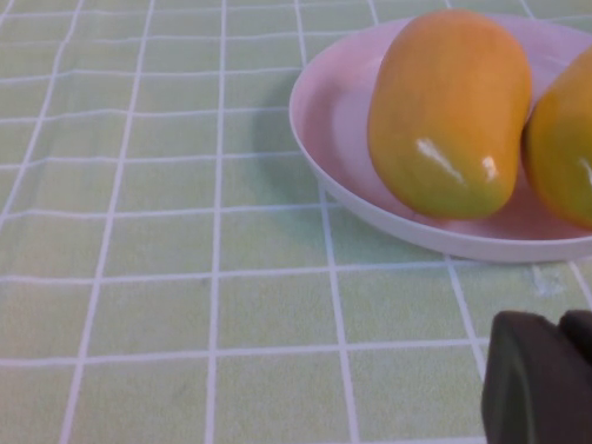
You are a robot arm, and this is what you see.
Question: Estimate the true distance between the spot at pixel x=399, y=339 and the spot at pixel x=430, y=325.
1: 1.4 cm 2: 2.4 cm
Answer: 1

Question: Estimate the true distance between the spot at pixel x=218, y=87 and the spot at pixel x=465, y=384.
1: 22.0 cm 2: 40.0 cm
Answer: 1

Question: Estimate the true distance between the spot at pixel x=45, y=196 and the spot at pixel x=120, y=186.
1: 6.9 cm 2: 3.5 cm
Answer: 2

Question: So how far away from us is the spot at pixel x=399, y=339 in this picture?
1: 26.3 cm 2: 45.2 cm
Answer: 1

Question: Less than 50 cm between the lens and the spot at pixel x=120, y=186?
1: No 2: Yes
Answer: 2

